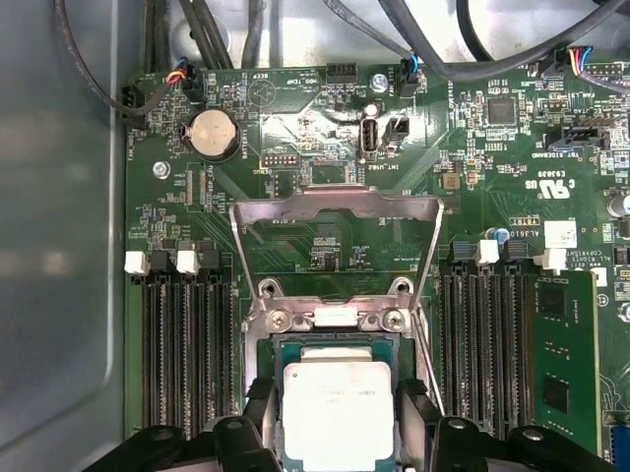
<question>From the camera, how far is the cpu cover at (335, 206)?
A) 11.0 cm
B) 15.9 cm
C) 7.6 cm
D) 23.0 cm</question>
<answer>A) 11.0 cm</answer>
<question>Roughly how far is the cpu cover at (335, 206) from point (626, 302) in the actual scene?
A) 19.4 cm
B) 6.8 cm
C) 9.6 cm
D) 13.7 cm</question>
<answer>D) 13.7 cm</answer>
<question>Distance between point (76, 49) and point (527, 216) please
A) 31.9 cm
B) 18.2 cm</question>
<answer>B) 18.2 cm</answer>
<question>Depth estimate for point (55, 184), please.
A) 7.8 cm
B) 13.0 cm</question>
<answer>B) 13.0 cm</answer>
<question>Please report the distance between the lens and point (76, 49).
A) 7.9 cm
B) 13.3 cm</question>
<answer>B) 13.3 cm</answer>
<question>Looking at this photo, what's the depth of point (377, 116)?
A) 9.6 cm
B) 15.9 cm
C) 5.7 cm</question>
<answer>B) 15.9 cm</answer>
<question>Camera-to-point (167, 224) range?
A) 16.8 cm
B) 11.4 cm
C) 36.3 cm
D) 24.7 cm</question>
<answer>A) 16.8 cm</answer>
